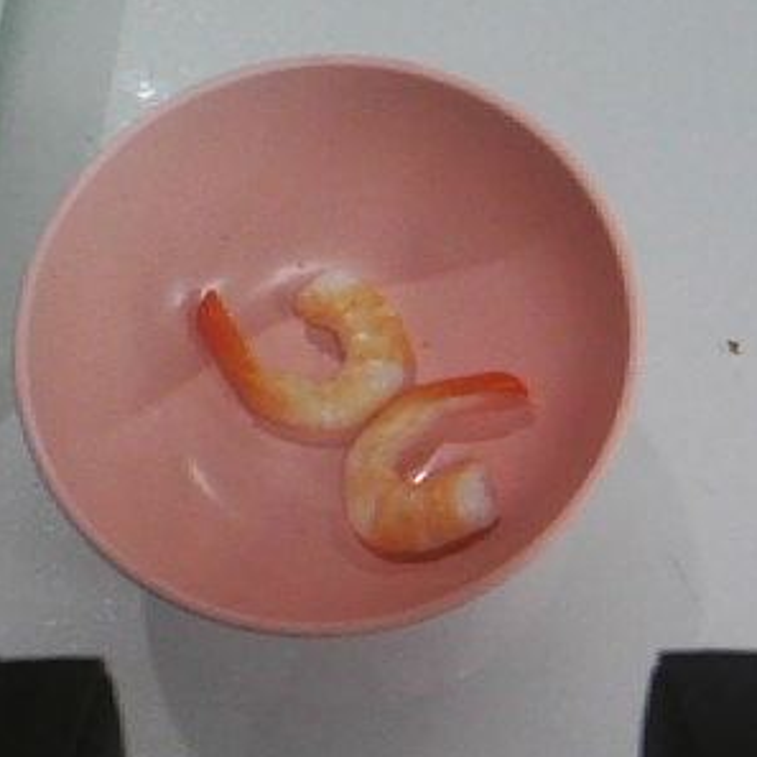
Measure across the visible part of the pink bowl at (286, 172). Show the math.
Actual size ≈ 13.2 cm
Edge pixels: (19, 346), (633, 346)
Size in pixels = 633 - 19 = 614 px
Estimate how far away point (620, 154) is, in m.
0.346
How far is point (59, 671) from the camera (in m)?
0.104
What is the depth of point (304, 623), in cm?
25.1
